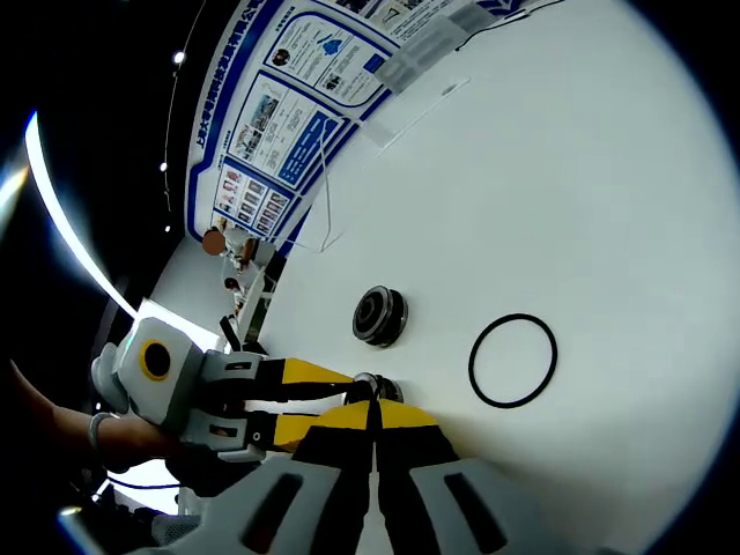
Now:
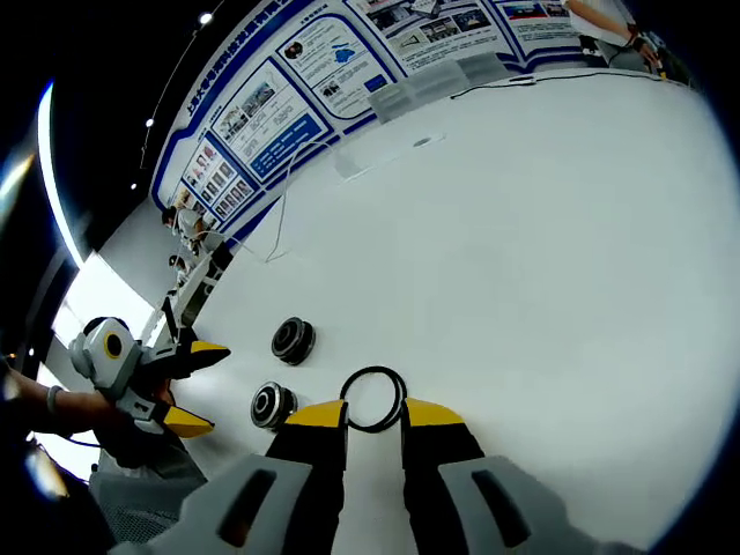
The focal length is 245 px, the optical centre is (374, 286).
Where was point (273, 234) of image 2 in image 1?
[323, 221]
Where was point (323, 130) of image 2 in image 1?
[339, 122]
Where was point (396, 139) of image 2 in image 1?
[419, 99]
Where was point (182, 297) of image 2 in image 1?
[243, 318]
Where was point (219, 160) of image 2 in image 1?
[245, 180]
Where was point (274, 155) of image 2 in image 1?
[299, 160]
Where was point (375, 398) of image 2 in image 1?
[515, 359]
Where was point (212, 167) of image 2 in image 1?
[240, 188]
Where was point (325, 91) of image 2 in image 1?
[328, 85]
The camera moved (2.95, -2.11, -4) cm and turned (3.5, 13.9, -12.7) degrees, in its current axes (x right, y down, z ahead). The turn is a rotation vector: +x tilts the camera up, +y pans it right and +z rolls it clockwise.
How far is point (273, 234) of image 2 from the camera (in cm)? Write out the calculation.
Match in image 1: (323, 221)
Lens distortion: too large to triangulate
Estimated depth: about 57.1 cm
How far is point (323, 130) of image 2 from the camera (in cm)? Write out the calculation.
Match in image 1: (339, 122)
Lens distortion: too large to triangulate
Estimated depth: about 191.9 cm
